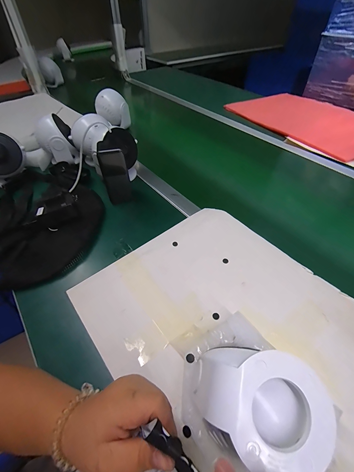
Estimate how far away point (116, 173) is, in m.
0.48
